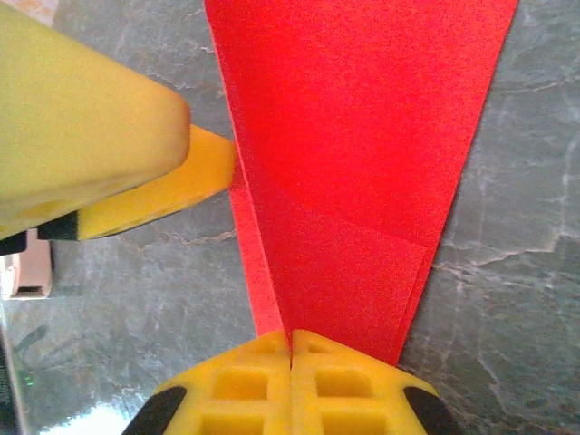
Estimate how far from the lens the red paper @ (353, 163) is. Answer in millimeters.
108 millimeters

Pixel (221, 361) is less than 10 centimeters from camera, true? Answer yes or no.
Yes

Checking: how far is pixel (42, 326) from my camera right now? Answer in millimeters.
288 millimeters

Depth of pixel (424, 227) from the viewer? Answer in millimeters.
95 millimeters

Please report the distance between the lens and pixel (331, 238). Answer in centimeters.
10.7 centimeters

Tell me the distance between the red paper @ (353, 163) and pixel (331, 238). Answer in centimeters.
2.4 centimeters

